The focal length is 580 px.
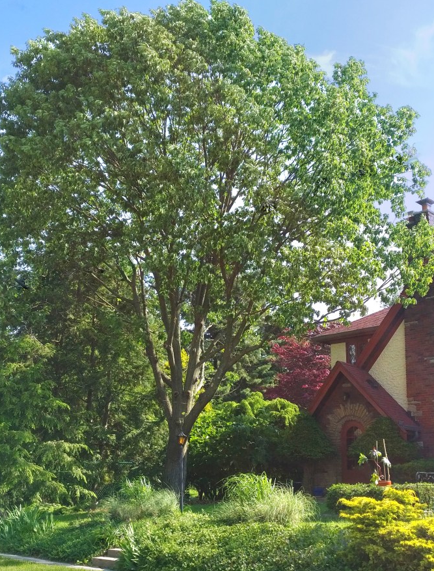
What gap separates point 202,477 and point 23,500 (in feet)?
21.4

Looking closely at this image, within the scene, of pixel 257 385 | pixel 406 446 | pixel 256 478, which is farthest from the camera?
pixel 257 385

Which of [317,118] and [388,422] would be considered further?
[388,422]

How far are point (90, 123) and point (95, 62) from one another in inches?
82.9

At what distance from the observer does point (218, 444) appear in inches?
789

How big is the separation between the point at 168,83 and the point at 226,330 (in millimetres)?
6583

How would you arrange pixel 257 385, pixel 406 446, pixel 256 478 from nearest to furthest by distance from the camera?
pixel 256 478 < pixel 406 446 < pixel 257 385

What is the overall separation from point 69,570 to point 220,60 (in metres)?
11.9

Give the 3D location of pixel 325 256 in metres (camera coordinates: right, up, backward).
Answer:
(2.56, 0.70, -13.87)

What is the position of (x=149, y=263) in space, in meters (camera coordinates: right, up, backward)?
(-1.61, 0.53, -13.88)

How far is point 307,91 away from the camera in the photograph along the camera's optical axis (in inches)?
571

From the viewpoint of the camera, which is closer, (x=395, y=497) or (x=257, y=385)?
(x=395, y=497)

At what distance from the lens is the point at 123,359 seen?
20508mm

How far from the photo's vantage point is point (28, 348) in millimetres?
17499

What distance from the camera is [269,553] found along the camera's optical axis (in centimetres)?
847

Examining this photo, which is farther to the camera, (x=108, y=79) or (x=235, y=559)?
(x=108, y=79)

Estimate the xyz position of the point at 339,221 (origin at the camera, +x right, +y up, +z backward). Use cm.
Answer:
(293, 153, -1395)

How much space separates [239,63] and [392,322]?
1032 cm

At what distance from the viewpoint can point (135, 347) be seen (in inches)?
726

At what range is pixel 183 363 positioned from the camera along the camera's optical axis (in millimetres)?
26807

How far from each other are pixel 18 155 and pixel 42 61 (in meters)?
2.52

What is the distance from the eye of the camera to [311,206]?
14.2 metres

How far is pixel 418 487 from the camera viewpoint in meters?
14.0
